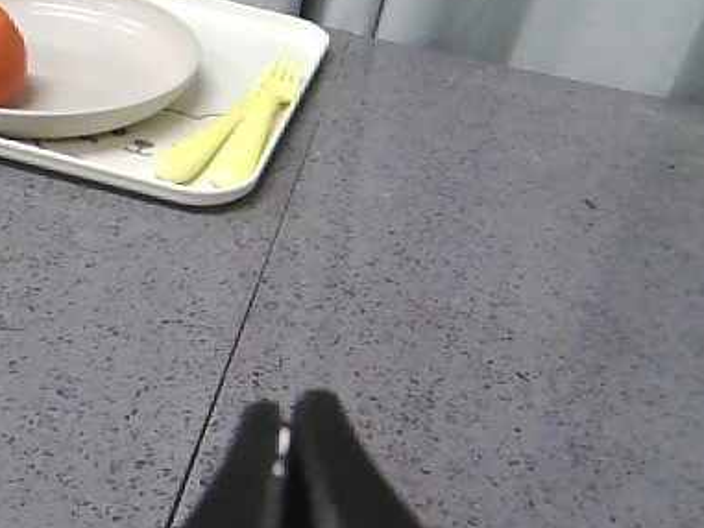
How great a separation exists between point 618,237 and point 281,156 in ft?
0.633

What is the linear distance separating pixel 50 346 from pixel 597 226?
0.311m

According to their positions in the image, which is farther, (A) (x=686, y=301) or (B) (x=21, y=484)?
(A) (x=686, y=301)

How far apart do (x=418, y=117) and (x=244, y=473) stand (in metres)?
0.521

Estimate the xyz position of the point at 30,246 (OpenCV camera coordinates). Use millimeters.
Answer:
(-147, -8, 408)

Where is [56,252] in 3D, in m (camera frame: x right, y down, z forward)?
(-0.135, -0.005, 0.409)

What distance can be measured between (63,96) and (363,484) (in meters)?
0.479

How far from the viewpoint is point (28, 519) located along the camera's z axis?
0.295m

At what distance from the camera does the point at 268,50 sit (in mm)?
631

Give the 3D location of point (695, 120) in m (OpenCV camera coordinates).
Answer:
(0.245, -0.103, 0.672)

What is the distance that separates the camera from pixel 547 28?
71.3 centimetres

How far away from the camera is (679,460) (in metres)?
0.381

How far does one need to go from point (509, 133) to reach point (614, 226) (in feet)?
0.353

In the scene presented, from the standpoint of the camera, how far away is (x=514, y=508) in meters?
0.342

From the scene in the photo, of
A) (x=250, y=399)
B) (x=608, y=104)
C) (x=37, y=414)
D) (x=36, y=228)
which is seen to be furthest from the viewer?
(x=608, y=104)

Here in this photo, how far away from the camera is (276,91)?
22.10 inches

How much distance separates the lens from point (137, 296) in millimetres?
394

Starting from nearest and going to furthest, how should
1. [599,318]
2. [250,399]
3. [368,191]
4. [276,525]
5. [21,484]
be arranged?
[276,525] → [21,484] → [250,399] → [599,318] → [368,191]

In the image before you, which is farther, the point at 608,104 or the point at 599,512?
the point at 608,104

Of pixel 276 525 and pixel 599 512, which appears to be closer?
pixel 276 525

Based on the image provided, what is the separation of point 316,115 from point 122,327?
0.243 m

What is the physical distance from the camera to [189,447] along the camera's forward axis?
1.088ft

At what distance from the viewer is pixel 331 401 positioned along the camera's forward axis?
111 millimetres
